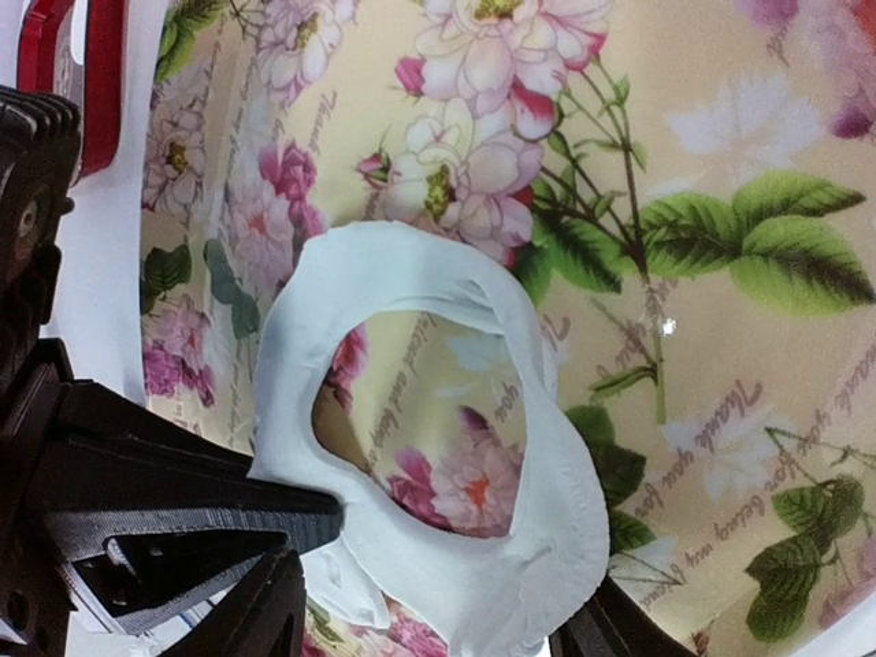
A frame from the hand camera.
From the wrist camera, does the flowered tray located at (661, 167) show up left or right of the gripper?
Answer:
Right
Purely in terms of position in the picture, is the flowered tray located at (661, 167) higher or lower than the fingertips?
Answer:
Higher
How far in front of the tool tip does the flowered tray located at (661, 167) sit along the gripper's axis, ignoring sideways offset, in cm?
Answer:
0.8cm
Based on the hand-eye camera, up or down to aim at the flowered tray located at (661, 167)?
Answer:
Up
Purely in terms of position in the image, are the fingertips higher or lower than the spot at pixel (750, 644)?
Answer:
Higher
